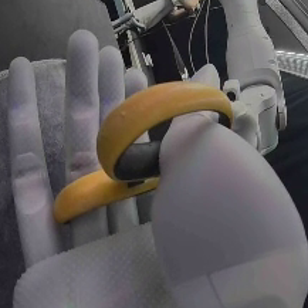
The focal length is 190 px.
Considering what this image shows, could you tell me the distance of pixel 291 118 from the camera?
1375mm

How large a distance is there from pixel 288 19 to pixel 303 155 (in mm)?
858

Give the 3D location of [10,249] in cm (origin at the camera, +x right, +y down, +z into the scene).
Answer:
(-11.2, 6.1, 12.1)

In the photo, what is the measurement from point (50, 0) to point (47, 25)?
0.053 metres

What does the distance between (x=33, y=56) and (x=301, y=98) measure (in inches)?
82.29

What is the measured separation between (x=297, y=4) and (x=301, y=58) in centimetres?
161.1

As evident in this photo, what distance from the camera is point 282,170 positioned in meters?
1.095

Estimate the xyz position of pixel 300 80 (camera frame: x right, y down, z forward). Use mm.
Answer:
(1688, -662, 1731)

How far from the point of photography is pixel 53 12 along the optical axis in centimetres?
25.7

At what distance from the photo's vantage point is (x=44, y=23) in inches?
9.09

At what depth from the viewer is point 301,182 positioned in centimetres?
95.1

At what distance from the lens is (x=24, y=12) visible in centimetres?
18.8

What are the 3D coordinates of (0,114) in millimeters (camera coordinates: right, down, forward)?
(-135, -24, 137)

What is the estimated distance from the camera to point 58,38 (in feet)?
0.872

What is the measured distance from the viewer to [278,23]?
5.613 ft

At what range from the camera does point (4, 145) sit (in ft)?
0.449

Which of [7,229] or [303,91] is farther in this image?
[303,91]

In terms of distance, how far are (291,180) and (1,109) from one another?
132.8cm

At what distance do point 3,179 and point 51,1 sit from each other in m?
0.256
